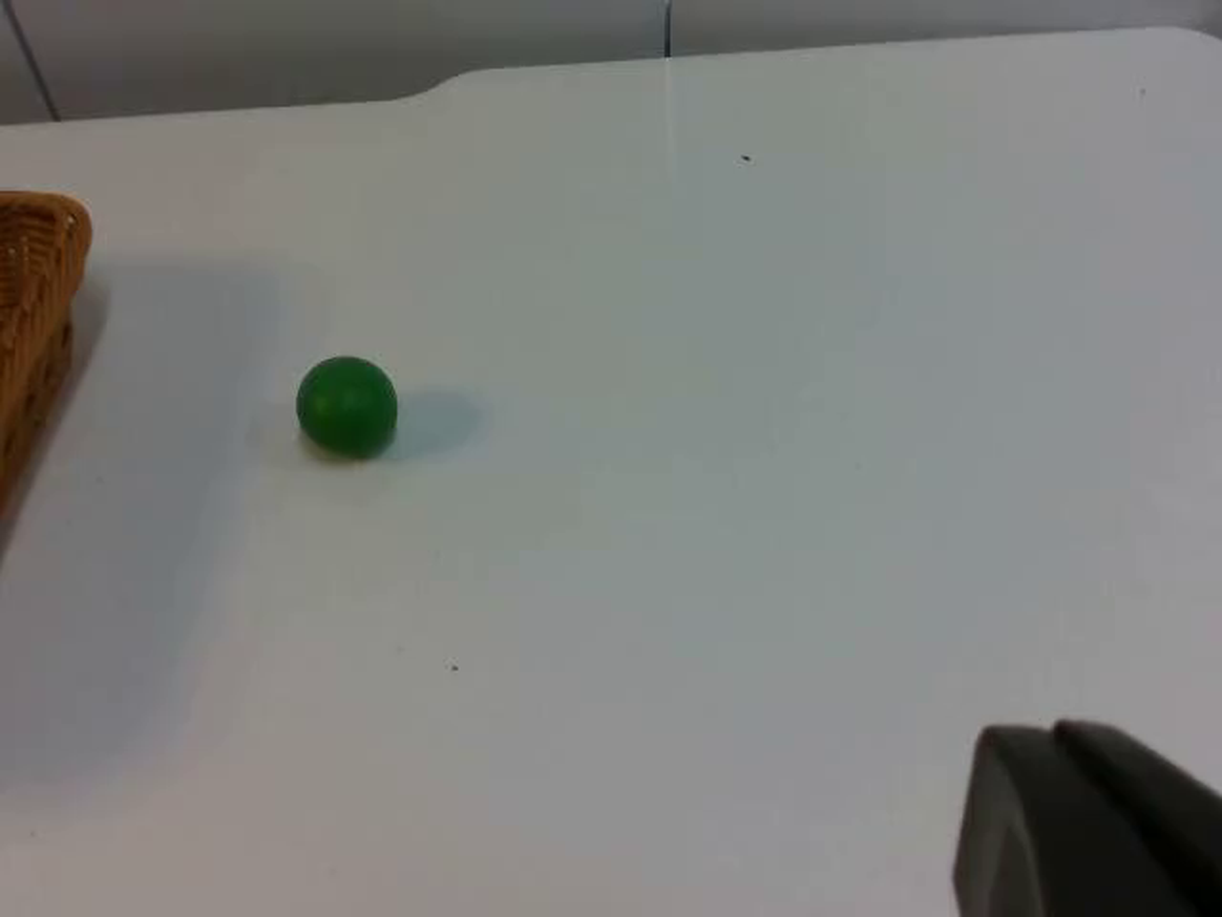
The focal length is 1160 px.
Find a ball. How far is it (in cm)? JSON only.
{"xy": [346, 405], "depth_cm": 49.4}
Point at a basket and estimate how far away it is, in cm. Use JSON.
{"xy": [37, 287], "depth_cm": 49.2}
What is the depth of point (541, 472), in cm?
51.3
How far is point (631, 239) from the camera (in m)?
0.62
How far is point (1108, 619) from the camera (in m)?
0.45
